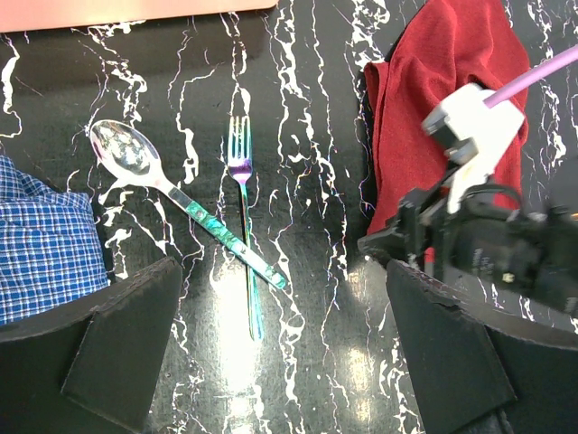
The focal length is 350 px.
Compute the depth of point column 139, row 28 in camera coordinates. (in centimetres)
33

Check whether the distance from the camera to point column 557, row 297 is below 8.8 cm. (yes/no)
no

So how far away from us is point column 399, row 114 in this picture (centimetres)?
42

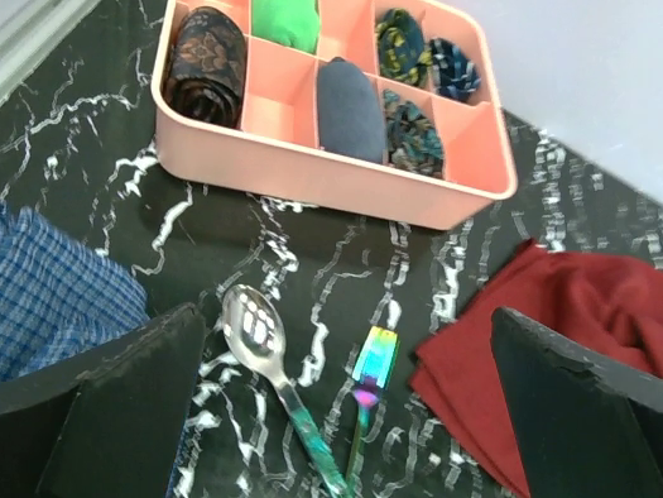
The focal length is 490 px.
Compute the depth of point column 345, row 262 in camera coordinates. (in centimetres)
43

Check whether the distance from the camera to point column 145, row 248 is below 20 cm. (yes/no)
no

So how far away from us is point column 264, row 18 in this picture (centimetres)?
42

